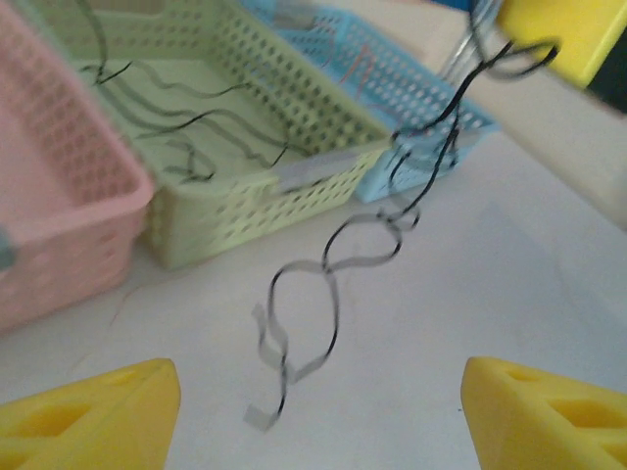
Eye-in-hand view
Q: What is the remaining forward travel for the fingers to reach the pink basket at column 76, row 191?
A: 174 mm
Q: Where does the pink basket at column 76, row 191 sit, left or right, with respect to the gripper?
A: Left
